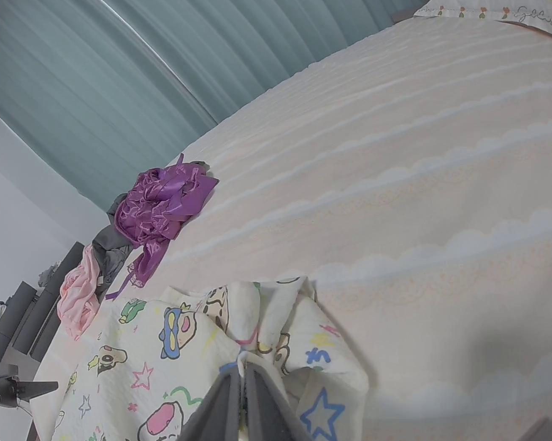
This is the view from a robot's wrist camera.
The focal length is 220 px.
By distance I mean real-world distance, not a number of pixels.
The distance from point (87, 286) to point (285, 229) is 18.4 inches.
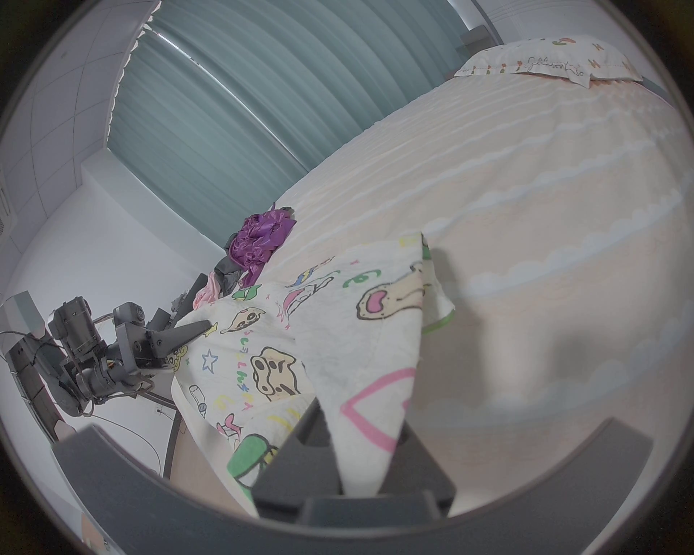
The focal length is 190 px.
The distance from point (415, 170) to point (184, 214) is 106.3 inches.
